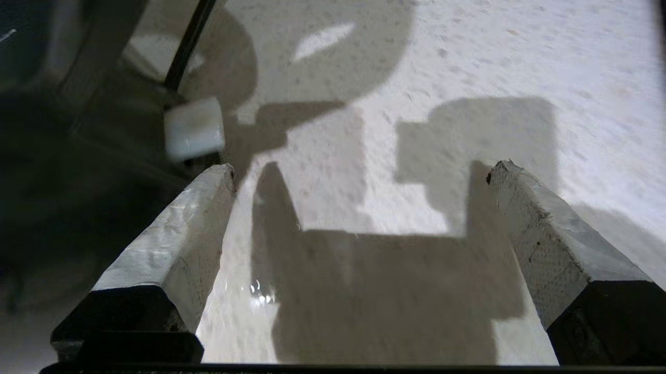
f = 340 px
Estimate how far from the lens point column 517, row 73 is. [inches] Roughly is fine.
Looks like 6 inches.

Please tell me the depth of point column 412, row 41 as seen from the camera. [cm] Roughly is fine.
Roughly 17 centimeters from the viewpoint.

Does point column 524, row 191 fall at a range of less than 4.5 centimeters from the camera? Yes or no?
No

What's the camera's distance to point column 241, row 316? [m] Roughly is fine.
0.15 meters, roughly.

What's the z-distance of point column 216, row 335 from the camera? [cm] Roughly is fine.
Roughly 15 centimeters.

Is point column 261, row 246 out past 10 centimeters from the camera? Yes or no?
Yes

